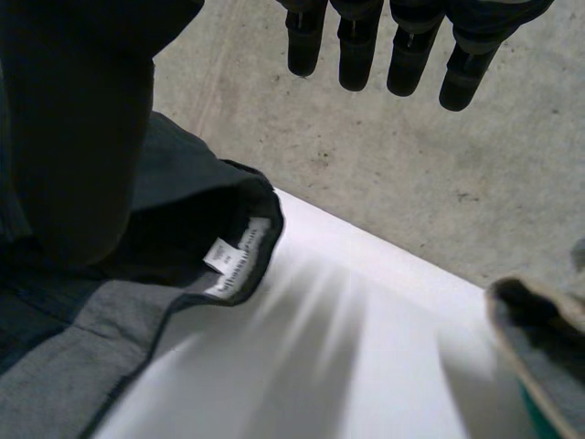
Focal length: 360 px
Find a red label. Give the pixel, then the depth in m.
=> I can't see the red label here.
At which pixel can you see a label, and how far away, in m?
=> <239, 258>, 0.239 m
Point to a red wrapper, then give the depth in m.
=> I can't spot any red wrapper.
